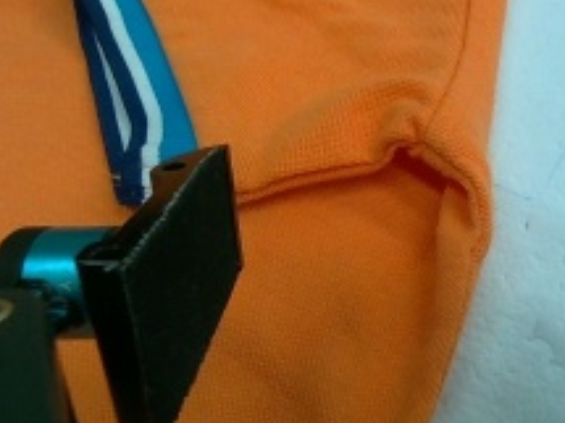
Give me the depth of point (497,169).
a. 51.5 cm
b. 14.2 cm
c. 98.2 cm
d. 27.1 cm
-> b.
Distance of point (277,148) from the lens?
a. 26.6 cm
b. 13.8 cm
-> b.
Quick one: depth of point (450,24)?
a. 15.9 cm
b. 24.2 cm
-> a.
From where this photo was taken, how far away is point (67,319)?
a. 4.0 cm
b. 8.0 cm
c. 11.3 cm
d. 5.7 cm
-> b.
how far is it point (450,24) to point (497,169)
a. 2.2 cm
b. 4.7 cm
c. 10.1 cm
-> b.
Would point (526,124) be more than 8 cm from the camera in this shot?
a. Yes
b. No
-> a.
